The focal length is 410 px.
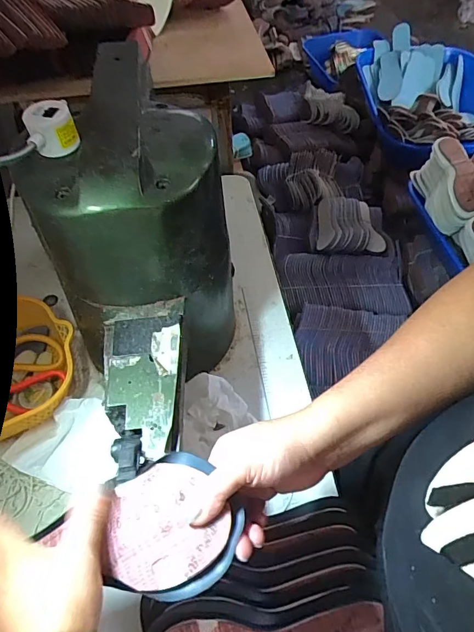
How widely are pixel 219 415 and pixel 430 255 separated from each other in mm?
1031

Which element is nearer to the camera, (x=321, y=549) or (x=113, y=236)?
(x=113, y=236)

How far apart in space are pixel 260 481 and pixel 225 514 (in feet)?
0.12

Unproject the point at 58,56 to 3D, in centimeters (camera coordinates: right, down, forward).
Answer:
(-30.5, -44.4, 70.7)

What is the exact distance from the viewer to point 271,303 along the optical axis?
693 mm

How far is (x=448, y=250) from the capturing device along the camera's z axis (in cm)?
117.7

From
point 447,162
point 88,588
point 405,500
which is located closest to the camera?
point 88,588

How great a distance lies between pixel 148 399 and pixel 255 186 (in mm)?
1355

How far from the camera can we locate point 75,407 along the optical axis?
554mm

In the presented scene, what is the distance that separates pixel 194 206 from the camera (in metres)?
0.40

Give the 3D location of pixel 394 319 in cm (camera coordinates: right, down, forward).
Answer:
(46.6, 0.9, 122.6)

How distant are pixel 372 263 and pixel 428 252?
0.558 feet

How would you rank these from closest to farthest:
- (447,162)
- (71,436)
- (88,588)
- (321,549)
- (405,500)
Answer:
(88,588) → (405,500) → (321,549) → (71,436) → (447,162)

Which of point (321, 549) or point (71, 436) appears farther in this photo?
point (71, 436)

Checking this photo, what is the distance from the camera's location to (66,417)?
0.55 metres

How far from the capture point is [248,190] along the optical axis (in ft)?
2.84

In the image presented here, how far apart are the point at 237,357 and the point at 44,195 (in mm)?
356

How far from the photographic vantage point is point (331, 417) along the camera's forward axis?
1.090ft

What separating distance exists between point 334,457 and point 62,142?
361mm

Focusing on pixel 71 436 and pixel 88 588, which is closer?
pixel 88 588

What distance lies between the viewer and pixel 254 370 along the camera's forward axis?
24.26 inches

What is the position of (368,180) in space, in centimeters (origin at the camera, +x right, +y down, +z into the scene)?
(58.2, -60.1, 183.3)

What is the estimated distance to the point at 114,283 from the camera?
0.43 m
